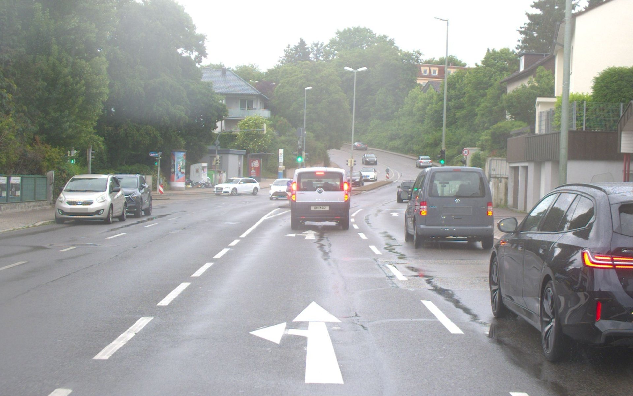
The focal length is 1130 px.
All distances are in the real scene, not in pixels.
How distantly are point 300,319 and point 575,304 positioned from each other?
4.51m

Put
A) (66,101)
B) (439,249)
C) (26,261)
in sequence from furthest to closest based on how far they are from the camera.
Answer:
(66,101) → (439,249) → (26,261)

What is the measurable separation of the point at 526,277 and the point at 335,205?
2464cm

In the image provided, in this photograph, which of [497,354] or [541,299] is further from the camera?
[497,354]

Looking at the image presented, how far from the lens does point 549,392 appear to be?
824cm

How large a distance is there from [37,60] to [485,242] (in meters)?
24.7

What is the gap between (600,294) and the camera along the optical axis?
323 inches

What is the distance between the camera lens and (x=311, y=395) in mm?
8055

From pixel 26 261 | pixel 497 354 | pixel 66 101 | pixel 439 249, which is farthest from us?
pixel 66 101

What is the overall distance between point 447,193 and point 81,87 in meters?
26.0

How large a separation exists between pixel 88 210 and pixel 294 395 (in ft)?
93.0

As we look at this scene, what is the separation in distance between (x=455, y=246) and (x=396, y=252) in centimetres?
190

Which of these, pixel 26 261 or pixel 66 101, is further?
pixel 66 101

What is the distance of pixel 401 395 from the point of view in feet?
26.6

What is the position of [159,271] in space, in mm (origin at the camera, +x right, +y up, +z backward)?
(-2511, -1242, -18268)

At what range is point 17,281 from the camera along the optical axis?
647 inches

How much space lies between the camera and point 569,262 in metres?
8.38

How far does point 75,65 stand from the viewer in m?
47.0

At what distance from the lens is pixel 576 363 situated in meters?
8.21

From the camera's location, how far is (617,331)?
324 inches

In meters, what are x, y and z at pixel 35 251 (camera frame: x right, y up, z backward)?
(-5.61, -1.15, -22.73)

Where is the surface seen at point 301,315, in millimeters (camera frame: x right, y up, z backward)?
(-143, -1335, -12447)

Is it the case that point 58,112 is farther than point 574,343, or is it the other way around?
point 58,112
